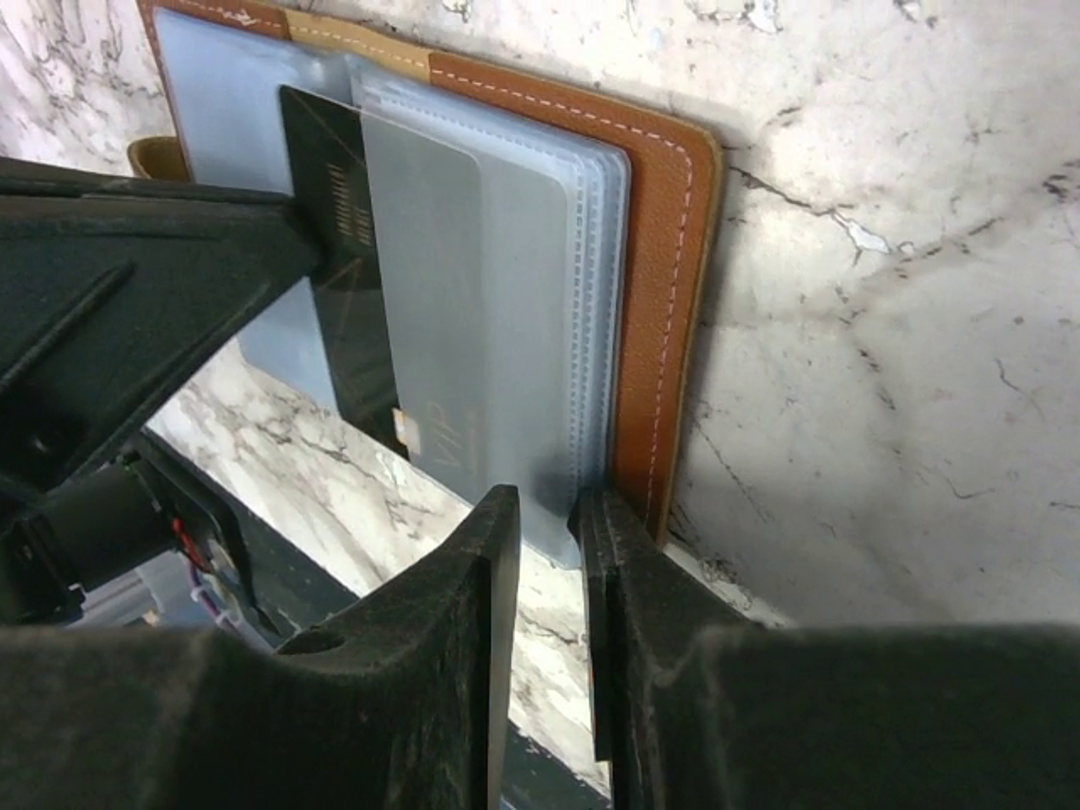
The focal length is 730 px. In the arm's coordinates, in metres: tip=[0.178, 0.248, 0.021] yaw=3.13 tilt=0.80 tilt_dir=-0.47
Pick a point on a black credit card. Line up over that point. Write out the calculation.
Black credit card: at (321, 122)
Where the gripper would land: (554, 500)
Error right in the image ≈ -0.054 m
Error up in the image ≈ 0.067 m
Image right, in the arm's axes = (cos(yaw), sin(yaw)) = (cos(3.13), sin(3.13)) = (-1.000, 0.012)
Image up, in the arm's axes = (-sin(yaw), cos(yaw)) = (-0.012, -1.000)
Move = error right × image right + error up × image up = -0.054 × (-1.000, 0.012) + 0.067 × (-0.012, -1.000) = (0.053, -0.068) m
Target = tip + move = (0.178, 0.248) + (0.053, -0.068) = (0.231, 0.180) m
Distance to move = √(0.053² + (-0.068)²) = 0.086 m
Lined up already (within 0.02 m)? 0.086 ≥ 0.02, so no
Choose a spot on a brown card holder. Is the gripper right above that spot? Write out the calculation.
Brown card holder: at (674, 151)
Where the gripper would land: (554, 500)
Error right in the image ≈ 0.021 m
Error up in the image ≈ 0.071 m
Image right, in the arm's axes = (cos(yaw), sin(yaw)) = (cos(3.13), sin(3.13)) = (-1.000, 0.012)
Image up, in the arm's axes = (-sin(yaw), cos(yaw)) = (-0.012, -1.000)
Move = error right × image right + error up × image up = 0.021 × (-1.000, 0.012) + 0.071 × (-0.012, -1.000) = (-0.022, -0.071) m
Target = tip + move = (0.178, 0.248) + (-0.022, -0.071) = (0.156, 0.177) m
Distance to move = √((-0.022)² + (-0.071)²) = 0.074 m
Lined up (within 0.02 m)? 0.074 ≥ 0.02, so no
